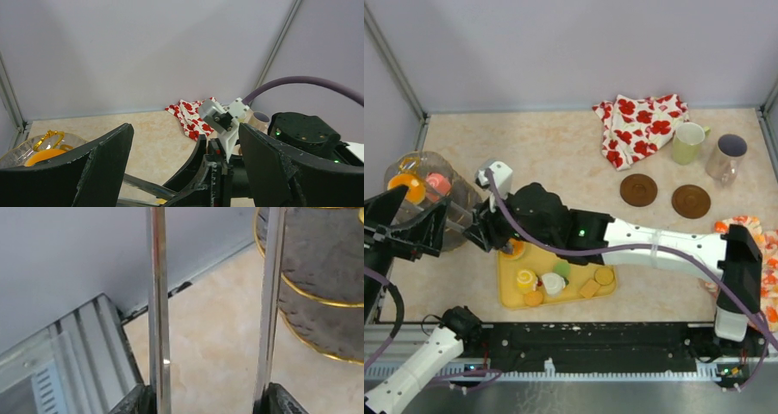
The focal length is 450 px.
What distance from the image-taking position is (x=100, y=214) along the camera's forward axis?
0.526 meters

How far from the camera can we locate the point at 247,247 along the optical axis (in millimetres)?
565

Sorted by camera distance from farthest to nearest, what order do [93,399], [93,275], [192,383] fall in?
[93,275] → [93,399] → [192,383]

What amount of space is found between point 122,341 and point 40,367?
115 mm

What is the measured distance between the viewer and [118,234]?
0.554 m

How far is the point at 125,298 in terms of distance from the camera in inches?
24.73

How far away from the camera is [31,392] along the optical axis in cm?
57.3

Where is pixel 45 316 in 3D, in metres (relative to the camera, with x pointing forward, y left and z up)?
(0.610, 0.179, -0.009)

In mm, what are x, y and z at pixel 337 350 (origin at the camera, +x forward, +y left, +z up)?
(418, -150, -39)

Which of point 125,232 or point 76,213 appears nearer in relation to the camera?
point 76,213

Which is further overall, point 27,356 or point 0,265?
point 27,356

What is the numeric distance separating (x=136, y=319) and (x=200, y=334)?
0.094 meters

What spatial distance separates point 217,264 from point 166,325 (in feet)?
0.683

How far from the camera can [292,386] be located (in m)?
0.444

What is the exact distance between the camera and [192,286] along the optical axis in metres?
0.561

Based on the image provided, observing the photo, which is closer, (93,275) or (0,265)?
(0,265)

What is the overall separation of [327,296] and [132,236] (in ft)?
0.973

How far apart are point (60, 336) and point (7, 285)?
0.306 ft

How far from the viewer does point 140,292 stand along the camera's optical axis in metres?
0.632

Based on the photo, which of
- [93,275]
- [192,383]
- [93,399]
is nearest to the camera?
[192,383]

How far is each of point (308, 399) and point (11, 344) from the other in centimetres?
40.5

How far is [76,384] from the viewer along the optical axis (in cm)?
55.1

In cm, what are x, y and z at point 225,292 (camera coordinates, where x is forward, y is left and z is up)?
(53.5, -5.3, 2.1)
